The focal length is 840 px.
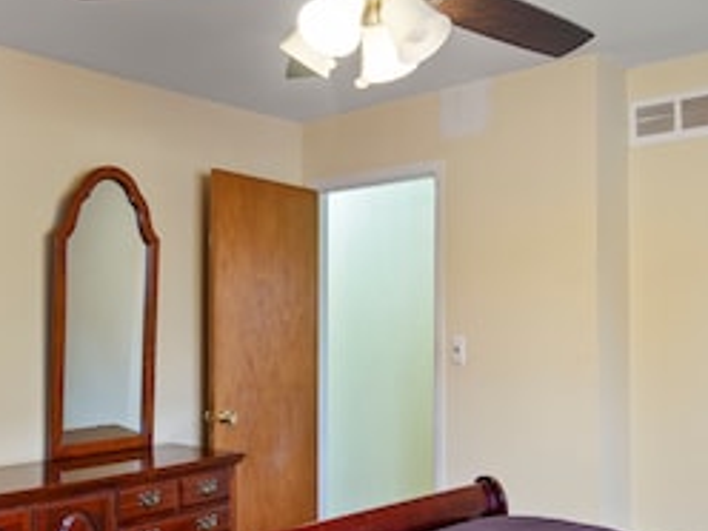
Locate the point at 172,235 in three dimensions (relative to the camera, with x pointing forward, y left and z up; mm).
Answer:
(3684, 811, 126)

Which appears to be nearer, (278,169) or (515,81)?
(515,81)

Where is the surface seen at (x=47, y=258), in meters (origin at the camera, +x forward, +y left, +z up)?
(3.18, 1.19, 0.02)

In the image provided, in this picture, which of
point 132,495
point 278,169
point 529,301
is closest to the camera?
point 132,495

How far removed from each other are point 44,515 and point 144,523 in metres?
0.40

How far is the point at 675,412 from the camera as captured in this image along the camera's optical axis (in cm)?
334

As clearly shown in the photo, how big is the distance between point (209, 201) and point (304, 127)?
2.83 ft

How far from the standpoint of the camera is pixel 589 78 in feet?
11.0

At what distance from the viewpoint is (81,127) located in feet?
11.0

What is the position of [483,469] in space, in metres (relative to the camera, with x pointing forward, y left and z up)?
(3.59, -0.55, -0.88)

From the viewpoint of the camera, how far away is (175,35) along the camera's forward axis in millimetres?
3011

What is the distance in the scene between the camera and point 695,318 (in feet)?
10.9

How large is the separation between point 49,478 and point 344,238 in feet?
8.86

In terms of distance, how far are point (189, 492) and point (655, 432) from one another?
185cm

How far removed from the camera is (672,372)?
3.36 m

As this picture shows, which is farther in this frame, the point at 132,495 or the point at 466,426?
the point at 466,426

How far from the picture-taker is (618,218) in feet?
11.3

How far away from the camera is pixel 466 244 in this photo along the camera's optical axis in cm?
372

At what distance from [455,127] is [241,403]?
1.56 m

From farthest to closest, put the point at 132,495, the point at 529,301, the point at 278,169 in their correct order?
1. the point at 278,169
2. the point at 529,301
3. the point at 132,495

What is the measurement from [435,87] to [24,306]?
1981 mm

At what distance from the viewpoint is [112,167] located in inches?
135

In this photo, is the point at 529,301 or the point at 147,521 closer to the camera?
the point at 147,521
